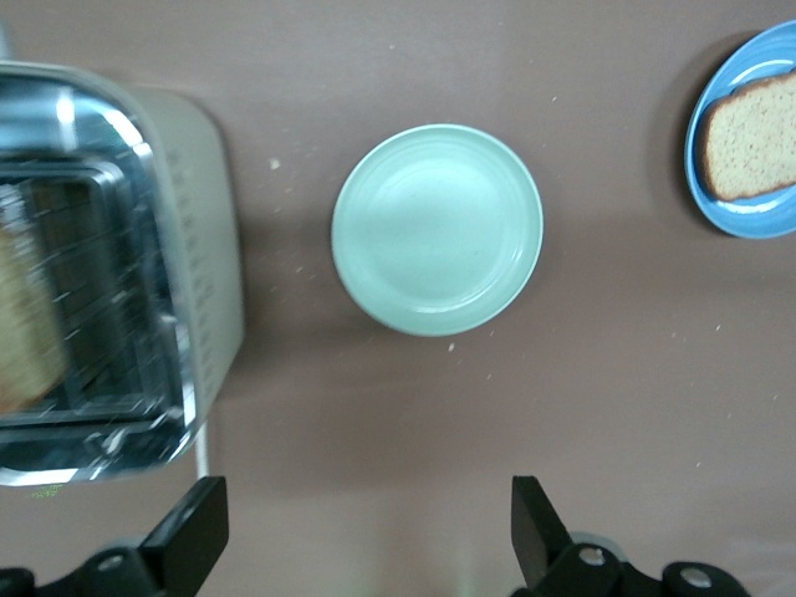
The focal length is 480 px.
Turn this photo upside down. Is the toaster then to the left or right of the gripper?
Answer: Right
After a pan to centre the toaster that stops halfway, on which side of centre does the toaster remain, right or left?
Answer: Left
